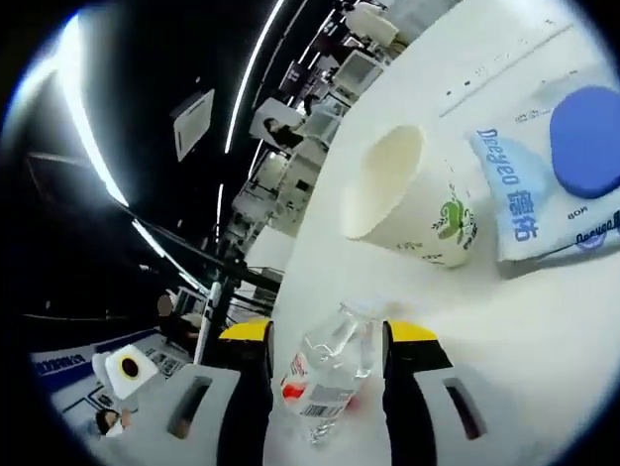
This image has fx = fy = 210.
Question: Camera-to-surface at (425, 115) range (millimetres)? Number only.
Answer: 222

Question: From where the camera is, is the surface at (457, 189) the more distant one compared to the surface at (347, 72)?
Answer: no

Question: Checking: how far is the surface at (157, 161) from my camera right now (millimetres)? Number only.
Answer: 2484

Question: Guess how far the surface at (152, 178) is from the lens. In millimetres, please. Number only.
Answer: 2567

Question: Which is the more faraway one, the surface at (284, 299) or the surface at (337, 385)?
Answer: surface at (284, 299)

